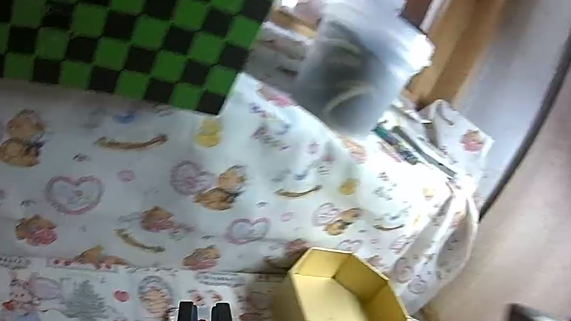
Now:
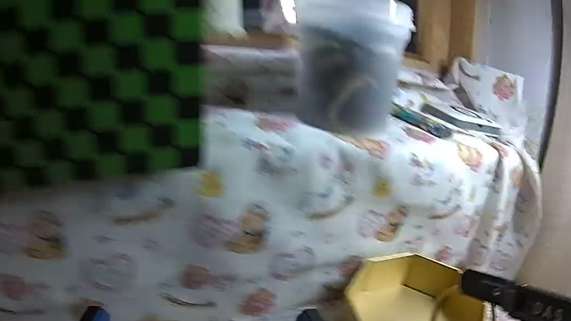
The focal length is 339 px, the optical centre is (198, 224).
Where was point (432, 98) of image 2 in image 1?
[404, 124]
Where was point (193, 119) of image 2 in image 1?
[233, 69]
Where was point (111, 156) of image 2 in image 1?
[137, 76]
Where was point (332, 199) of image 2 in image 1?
[304, 182]
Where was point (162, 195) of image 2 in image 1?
[160, 130]
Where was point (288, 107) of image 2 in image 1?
[285, 86]
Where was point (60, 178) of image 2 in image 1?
[71, 82]
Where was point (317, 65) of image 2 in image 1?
[330, 59]
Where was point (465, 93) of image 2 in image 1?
[433, 131]
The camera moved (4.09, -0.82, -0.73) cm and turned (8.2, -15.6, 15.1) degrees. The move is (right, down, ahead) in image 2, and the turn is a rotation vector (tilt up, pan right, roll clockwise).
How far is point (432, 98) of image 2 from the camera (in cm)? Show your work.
Match in image 1: (404, 124)
Lens distortion: too large to triangulate
Estimated depth: about 31.4 cm
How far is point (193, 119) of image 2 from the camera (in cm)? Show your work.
Match in image 1: (233, 69)
Lens distortion: too large to triangulate
Estimated depth: about 15.7 cm
